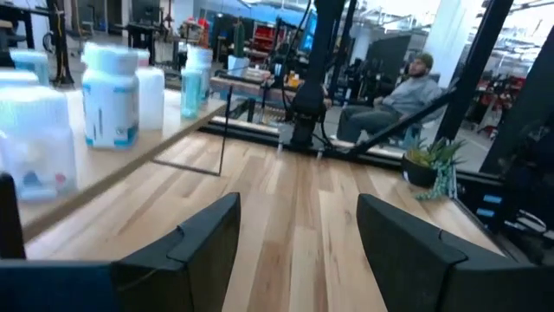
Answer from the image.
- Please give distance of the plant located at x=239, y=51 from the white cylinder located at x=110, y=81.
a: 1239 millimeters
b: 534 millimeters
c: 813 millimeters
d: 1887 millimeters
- d: 1887 millimeters
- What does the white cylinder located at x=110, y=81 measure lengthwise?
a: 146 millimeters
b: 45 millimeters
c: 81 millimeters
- c: 81 millimeters
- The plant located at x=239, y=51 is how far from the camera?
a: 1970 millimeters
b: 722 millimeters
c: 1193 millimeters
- a: 1970 millimeters
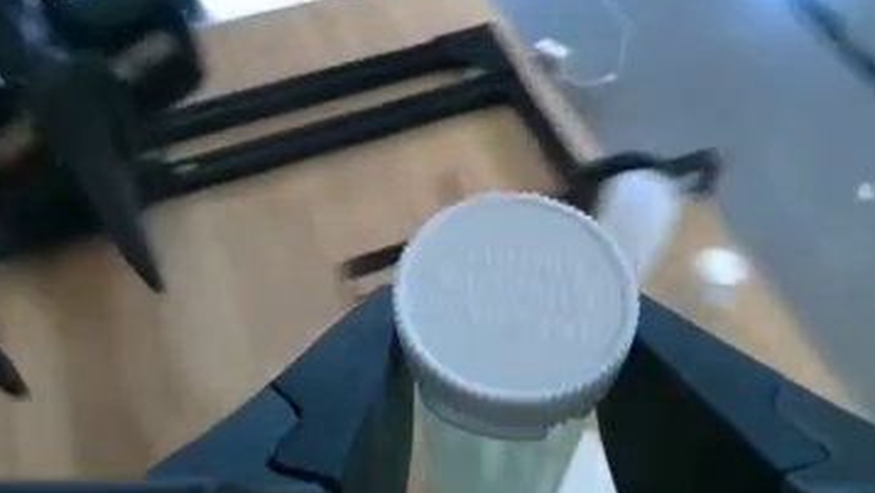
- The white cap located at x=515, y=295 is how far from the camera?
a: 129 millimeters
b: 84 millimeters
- b: 84 millimeters
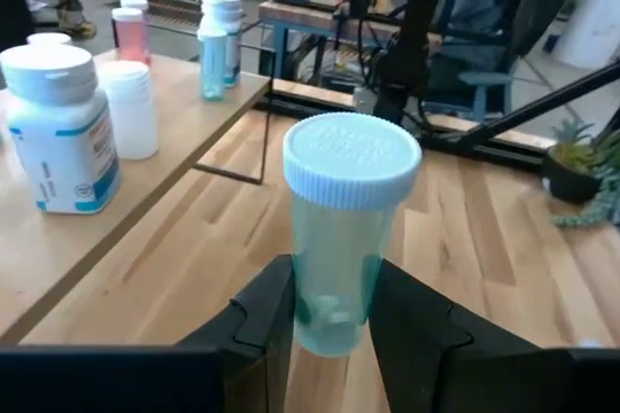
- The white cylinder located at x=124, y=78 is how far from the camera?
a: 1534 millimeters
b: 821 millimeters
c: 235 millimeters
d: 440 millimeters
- c: 235 millimeters
